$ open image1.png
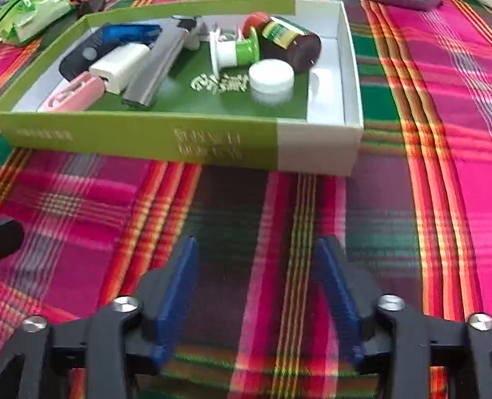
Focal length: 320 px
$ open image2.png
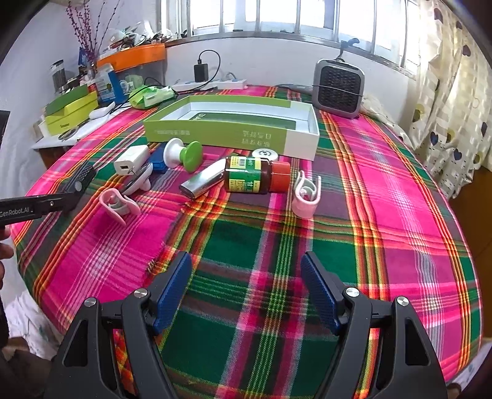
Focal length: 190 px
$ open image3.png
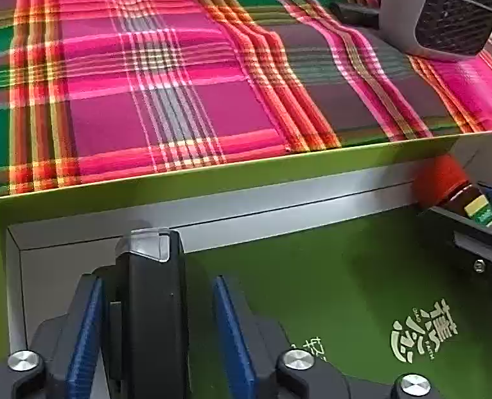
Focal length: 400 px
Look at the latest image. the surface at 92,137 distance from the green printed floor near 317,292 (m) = 0.11
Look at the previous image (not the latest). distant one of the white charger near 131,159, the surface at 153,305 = white charger near 131,159
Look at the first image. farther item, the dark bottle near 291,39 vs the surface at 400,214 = dark bottle near 291,39
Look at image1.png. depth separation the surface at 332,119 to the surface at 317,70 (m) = 0.03
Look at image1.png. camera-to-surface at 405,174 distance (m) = 0.15
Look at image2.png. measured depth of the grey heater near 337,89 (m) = 0.31
